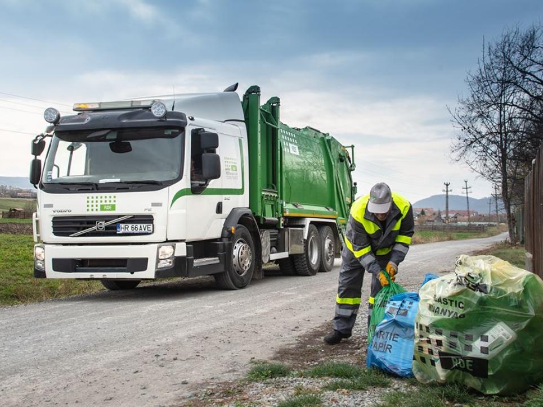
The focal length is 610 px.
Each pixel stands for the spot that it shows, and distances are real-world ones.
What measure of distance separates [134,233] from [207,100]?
9.54 feet

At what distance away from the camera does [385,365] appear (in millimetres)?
4545

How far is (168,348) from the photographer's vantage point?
5.78 metres

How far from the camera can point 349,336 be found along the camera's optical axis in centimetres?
594

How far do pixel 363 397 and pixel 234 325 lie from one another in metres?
3.10

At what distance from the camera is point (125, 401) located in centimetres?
415

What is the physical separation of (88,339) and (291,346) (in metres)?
2.10

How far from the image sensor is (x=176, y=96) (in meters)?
10.3

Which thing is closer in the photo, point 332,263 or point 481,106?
point 332,263

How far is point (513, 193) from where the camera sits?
88.6 ft

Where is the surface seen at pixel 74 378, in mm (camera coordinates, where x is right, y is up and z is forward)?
(-1541, -1368, 4780)

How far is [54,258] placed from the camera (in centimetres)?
896

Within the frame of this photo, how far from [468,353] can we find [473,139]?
2155cm

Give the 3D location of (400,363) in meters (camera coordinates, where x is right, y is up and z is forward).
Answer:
(0.95, -1.18, 4.45)

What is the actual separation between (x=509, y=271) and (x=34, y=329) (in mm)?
5139

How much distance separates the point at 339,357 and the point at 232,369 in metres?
0.98

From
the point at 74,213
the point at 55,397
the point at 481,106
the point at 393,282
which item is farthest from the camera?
the point at 481,106

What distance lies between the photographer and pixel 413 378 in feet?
14.5

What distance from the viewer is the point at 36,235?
926 cm

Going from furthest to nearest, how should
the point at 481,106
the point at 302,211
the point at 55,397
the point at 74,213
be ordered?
the point at 481,106
the point at 302,211
the point at 74,213
the point at 55,397

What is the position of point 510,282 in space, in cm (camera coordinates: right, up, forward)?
(158, -52, 403)

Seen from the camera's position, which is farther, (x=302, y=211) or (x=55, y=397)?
(x=302, y=211)

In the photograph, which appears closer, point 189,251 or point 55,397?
point 55,397
